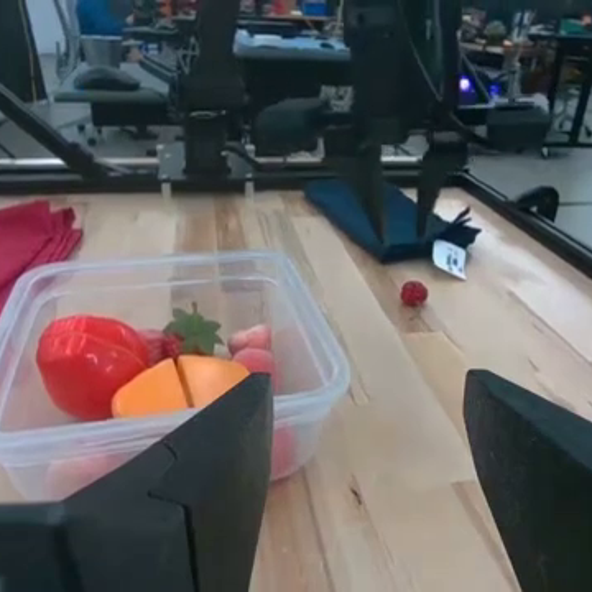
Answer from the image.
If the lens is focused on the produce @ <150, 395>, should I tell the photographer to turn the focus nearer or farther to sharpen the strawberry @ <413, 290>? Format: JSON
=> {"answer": "farther"}
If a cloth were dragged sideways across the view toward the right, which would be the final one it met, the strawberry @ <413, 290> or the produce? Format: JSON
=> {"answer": "the strawberry"}
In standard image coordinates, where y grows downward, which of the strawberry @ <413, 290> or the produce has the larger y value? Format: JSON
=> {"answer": "the produce"}
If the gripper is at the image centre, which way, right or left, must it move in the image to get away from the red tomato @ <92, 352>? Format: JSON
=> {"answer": "right"}
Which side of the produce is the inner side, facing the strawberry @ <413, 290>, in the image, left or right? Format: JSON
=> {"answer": "right"}
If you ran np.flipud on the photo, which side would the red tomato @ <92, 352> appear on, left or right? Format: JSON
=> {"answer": "left"}
